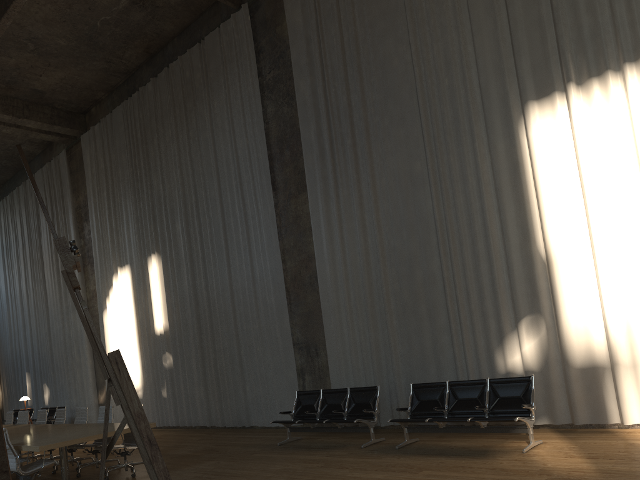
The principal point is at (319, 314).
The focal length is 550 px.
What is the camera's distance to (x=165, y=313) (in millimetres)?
13641

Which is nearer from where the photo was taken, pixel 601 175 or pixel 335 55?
pixel 601 175

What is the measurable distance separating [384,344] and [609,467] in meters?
4.40

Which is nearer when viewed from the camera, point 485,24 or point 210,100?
point 485,24

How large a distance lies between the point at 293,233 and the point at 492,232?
4202 millimetres

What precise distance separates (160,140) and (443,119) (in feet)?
25.6

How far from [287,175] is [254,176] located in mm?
856

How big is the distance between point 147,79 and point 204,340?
697cm

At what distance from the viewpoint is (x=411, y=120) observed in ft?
28.5

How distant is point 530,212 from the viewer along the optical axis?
7503 mm

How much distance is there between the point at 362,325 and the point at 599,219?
4.03 meters

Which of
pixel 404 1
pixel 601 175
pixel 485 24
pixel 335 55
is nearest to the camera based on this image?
pixel 601 175

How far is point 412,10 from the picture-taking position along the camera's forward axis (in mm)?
8620

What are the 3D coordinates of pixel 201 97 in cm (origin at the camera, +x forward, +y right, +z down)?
(1230, -265, -486)

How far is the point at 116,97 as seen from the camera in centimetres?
1514

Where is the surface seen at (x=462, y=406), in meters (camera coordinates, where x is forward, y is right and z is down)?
(7.35, 1.91, 1.24)

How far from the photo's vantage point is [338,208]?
9737 millimetres

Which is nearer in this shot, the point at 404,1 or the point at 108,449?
the point at 108,449

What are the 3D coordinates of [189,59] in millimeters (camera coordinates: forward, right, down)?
(12511, -2983, -5799)

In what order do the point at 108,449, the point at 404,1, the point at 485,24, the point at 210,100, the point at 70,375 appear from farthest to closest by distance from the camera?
the point at 70,375
the point at 210,100
the point at 404,1
the point at 485,24
the point at 108,449

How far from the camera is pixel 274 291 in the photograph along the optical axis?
35.9 feet

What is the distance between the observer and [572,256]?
716cm

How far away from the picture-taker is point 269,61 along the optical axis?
11040 mm
